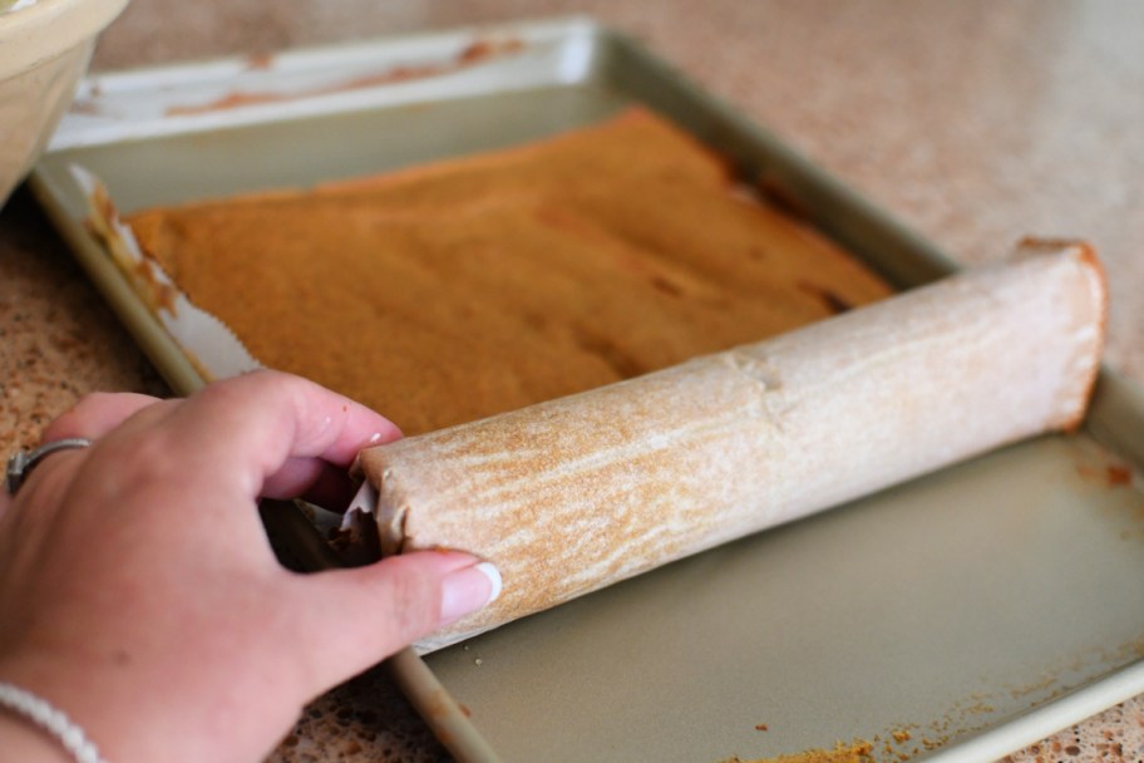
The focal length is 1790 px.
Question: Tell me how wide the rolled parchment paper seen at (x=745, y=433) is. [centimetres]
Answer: I'd put it at 5.7 centimetres.

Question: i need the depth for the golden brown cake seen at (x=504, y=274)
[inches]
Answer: Somewhere near 27.5 inches.

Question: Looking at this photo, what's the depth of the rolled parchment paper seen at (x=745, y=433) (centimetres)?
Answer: Somewhere near 56.0 centimetres.

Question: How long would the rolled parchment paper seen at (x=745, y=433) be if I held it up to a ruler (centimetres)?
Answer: It's 23.8 centimetres long.

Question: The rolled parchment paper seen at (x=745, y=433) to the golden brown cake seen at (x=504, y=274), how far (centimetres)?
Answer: Around 16.9 centimetres, point to point.

